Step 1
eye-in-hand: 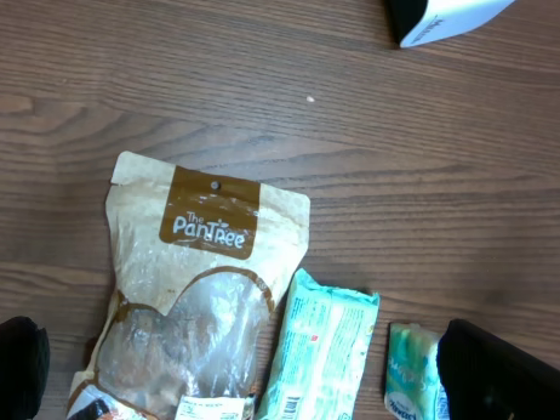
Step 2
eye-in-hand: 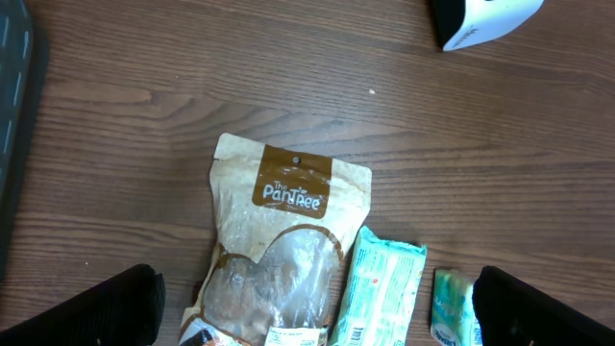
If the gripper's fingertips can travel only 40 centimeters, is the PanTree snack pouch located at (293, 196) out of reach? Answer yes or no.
No
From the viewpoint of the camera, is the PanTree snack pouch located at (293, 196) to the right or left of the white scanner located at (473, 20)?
Left
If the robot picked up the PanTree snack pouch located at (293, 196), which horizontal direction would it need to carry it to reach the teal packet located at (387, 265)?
Right
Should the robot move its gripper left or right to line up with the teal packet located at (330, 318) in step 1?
Right
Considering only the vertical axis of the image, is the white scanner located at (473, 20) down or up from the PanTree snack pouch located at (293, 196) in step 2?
Up
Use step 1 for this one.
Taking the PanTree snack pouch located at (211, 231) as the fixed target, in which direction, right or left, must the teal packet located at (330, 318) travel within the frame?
Left
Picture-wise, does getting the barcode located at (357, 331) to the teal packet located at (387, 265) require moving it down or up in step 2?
Up
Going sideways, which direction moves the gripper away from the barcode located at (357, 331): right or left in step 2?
Left
